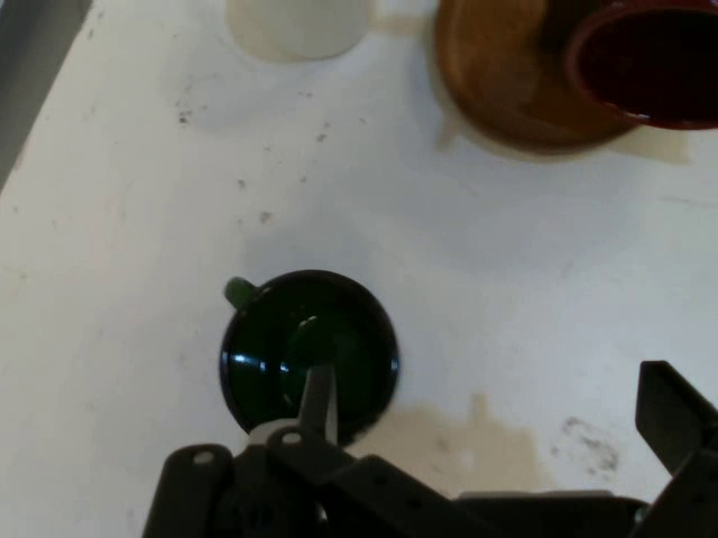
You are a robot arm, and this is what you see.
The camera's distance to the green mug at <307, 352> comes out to 40.6 cm.
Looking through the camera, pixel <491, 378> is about 39.0 cm away.
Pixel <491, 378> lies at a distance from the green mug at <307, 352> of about 10.9 cm.
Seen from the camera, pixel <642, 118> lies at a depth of 35.2 cm.
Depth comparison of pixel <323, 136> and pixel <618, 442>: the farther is pixel <323, 136>.
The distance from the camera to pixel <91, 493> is 41.7 cm.
